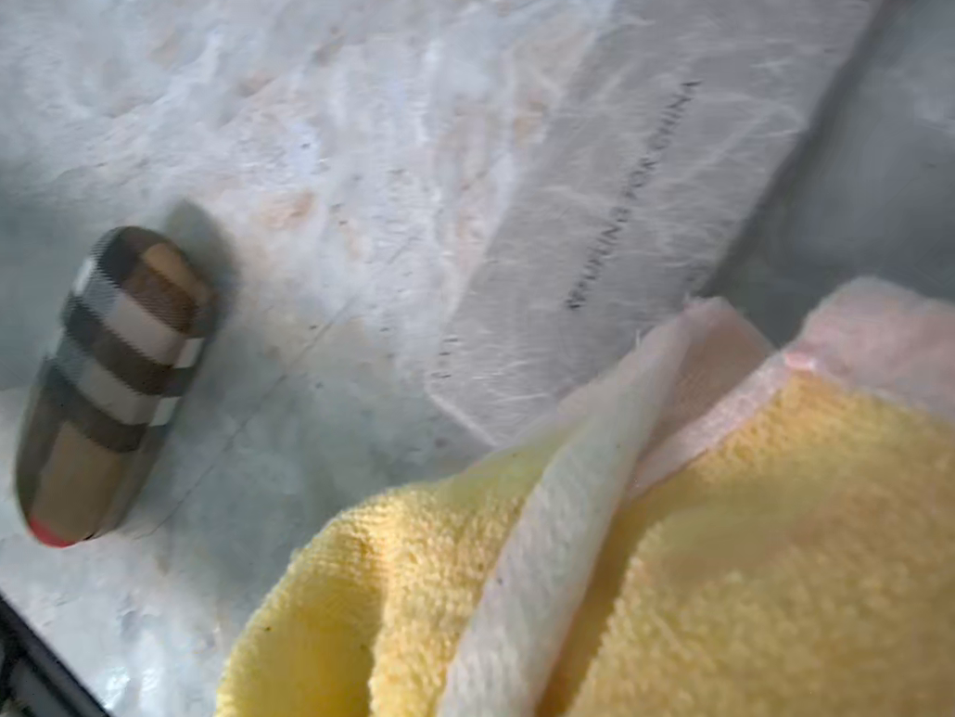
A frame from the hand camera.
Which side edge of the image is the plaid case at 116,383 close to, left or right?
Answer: Left
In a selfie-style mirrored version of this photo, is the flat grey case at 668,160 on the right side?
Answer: No
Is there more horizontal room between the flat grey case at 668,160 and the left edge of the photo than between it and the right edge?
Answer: Yes
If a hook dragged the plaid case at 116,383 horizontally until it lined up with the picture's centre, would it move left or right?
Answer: Right
